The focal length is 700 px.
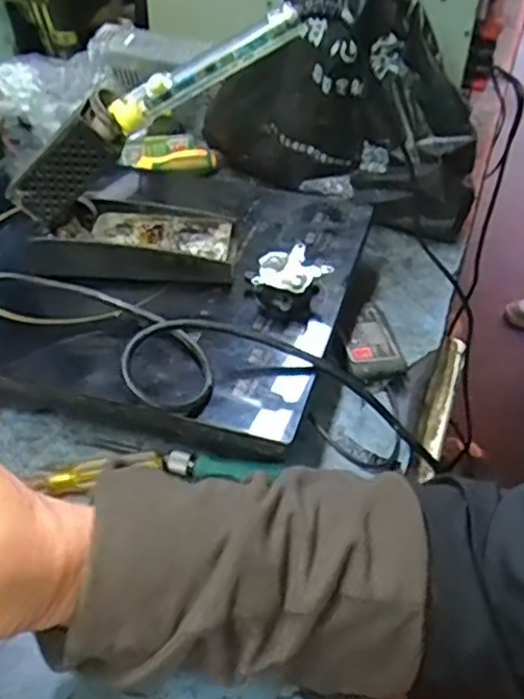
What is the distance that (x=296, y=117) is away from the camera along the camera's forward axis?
0.72 meters

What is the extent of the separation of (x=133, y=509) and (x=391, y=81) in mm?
543

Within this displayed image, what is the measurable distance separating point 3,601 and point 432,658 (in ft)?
0.75

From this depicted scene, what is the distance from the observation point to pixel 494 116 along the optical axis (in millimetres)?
1023

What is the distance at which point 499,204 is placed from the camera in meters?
1.79

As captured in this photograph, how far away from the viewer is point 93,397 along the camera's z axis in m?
0.47

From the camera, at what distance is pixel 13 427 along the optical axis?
0.53 metres

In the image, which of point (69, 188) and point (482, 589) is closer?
point (482, 589)

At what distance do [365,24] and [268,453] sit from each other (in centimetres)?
43.5

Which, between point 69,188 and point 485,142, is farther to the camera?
point 485,142

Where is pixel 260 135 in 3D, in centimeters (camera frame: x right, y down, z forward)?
(-0.1, -23.6, 76.2)

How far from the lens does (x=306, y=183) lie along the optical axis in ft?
2.44

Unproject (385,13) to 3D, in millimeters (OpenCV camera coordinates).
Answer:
(120, -325, 663)

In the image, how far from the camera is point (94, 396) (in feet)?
1.55

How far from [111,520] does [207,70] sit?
32.2cm

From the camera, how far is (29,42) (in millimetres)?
882

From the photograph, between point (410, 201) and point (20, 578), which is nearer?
point (20, 578)

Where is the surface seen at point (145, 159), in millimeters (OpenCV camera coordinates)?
(-135, -219, 799)

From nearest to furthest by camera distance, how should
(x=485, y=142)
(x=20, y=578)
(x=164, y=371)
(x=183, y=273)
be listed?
(x=20, y=578), (x=164, y=371), (x=183, y=273), (x=485, y=142)

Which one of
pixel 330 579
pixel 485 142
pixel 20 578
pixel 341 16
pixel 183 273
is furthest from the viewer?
pixel 485 142

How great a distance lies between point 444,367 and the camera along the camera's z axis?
0.61 metres

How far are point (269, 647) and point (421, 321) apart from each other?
369 mm

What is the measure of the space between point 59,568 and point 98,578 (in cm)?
2.1
